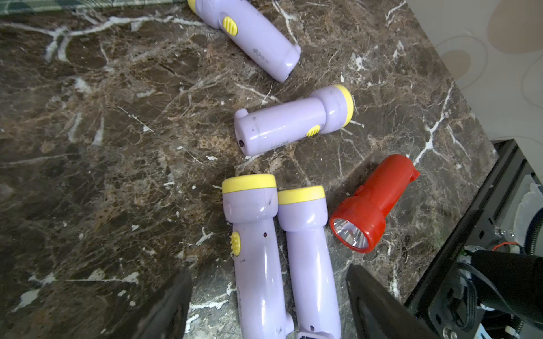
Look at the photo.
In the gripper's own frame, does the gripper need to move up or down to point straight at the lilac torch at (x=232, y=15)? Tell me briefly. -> It's up.
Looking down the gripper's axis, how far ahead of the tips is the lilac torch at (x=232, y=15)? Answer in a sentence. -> The remaining forward travel before the fingers are even with the lilac torch at (x=232, y=15) is 16.4 cm.
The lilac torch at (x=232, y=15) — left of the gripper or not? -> Yes
